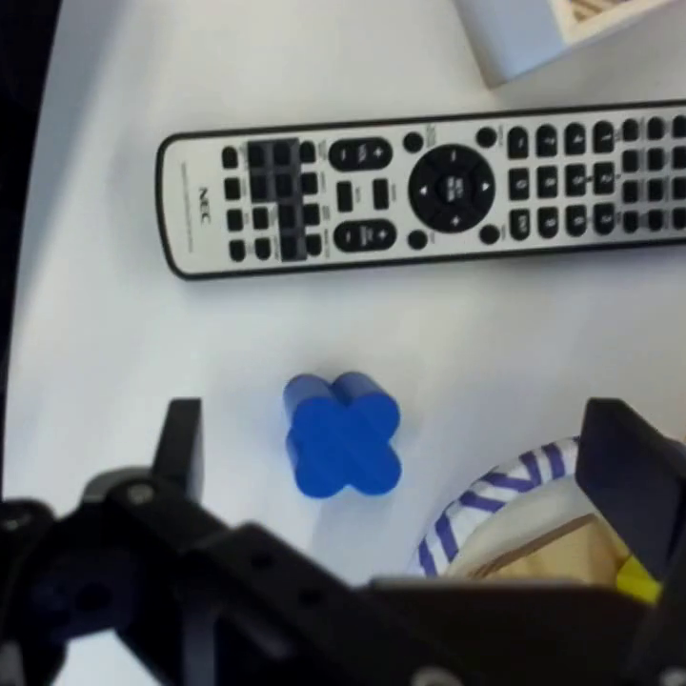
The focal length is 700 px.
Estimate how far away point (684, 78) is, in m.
0.258
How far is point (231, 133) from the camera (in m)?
0.234
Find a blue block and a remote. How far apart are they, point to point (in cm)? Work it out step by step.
Blue block: at (342, 413), depth: about 23.0 cm
Remote: at (406, 191), depth: about 23.9 cm
Gap across the image: about 7.8 cm
Depth gap = 23.9 - 23.0 = 0.9 cm
Straight-line distance = sqrt(gap across the image^2 + depth gap^2) = sqrt(7.8^2 + 0.9^2) = 7.9 cm
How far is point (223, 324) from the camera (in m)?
0.263
